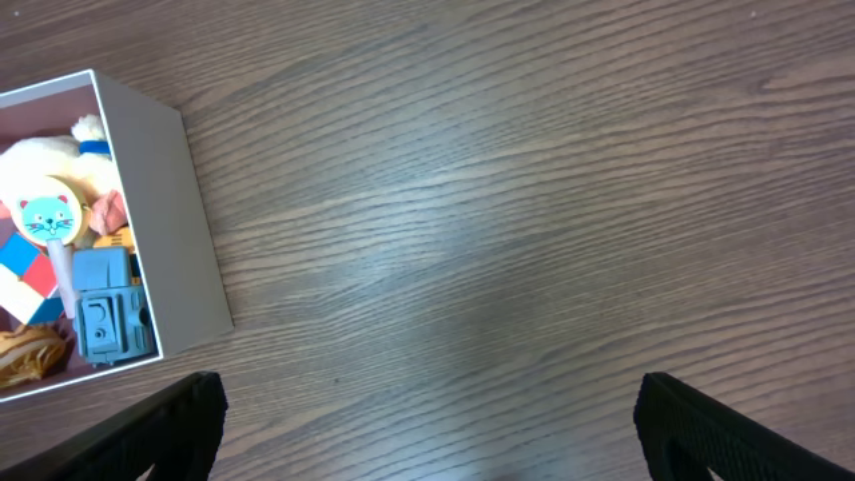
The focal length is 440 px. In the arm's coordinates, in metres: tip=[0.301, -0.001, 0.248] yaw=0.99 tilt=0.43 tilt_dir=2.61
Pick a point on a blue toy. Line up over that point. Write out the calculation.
Blue toy: at (111, 322)
Where the gripper would land: (432, 282)
Offset right in the picture ≈ -0.217 m
Offset up in the picture ≈ -0.024 m
Picture right, in the arm's axes = (cos(yaw), sin(yaw)) = (cos(0.99), sin(0.99)) = (0.549, 0.836)
Picture up, in the arm's axes = (-sin(yaw), cos(yaw)) = (-0.836, 0.549)
Move = offset right × picture right + offset up × picture up = -0.217 × (0.549, 0.836) + (-0.024) × (-0.836, 0.549) = (-0.099, -0.195) m
Goal = tip + move = (0.301, -0.001) + (-0.099, -0.195) = (0.202, -0.196) m
Distance to move = √((-0.099)² + (-0.195)²) = 0.219 m
Lined up before the move (within 0.02 m)? 0.219 ≥ 0.02, so no
